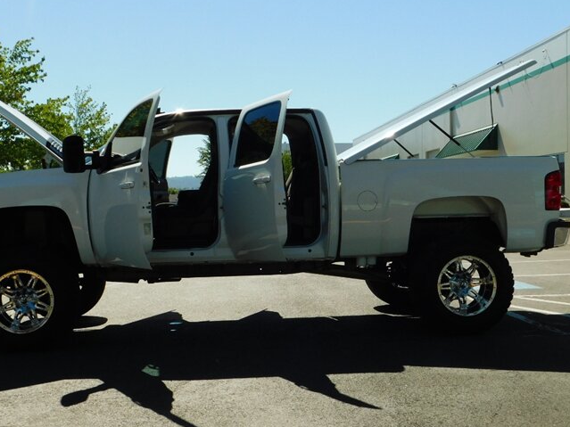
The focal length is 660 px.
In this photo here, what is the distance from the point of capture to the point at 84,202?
6.04m

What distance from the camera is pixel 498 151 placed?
31188 millimetres

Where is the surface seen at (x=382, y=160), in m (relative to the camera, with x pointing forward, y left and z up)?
(6.41, -0.94, 0.52)

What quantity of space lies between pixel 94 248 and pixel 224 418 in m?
2.62

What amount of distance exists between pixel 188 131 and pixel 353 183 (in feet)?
6.09

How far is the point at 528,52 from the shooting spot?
2882 cm

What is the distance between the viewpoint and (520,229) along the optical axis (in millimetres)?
6526

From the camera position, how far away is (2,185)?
234 inches

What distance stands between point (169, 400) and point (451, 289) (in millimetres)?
3133

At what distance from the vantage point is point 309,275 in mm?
11772

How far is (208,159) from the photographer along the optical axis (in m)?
6.71

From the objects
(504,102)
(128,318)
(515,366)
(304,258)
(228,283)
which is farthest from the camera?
(504,102)

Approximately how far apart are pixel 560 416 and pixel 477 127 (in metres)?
29.6

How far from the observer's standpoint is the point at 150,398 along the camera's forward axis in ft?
14.5

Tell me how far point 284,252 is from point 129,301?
11.3 feet

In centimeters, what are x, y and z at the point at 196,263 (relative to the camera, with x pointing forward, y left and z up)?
(635, 86, -48)

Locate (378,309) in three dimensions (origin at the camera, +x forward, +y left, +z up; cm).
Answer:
(789, -112, -115)

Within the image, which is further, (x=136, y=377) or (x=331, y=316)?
(x=331, y=316)

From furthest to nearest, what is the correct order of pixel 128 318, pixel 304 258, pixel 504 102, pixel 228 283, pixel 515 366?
pixel 504 102 → pixel 228 283 → pixel 128 318 → pixel 304 258 → pixel 515 366

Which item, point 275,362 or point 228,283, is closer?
point 275,362

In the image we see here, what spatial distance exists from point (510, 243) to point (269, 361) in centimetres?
275

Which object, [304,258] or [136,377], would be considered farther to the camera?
[304,258]

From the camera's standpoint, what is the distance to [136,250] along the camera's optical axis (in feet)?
19.2
